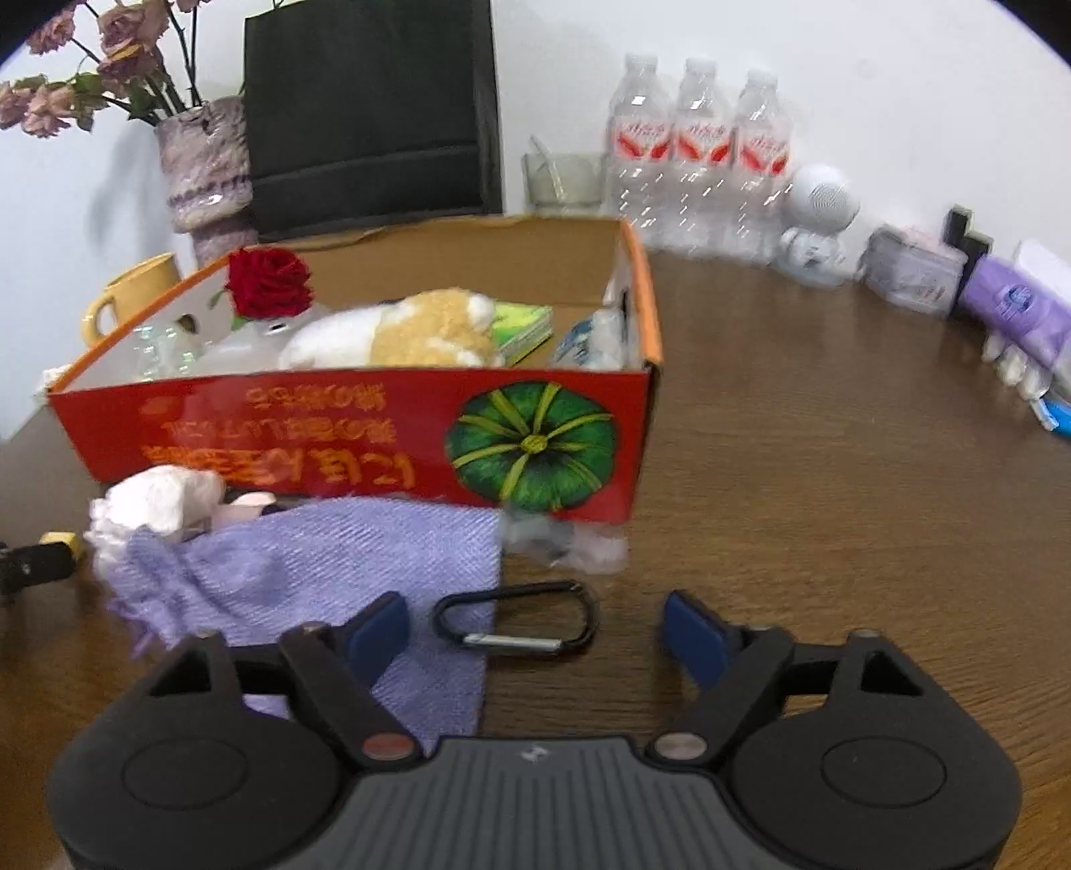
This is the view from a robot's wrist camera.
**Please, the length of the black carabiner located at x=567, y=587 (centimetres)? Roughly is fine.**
5 centimetres

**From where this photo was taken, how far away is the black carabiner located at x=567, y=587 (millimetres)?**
168 millimetres

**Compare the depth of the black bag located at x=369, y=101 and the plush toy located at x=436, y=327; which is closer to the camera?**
The plush toy

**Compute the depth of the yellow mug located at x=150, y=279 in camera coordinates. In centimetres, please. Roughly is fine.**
37 centimetres

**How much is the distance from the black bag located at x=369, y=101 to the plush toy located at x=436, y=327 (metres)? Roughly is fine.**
0.32 metres

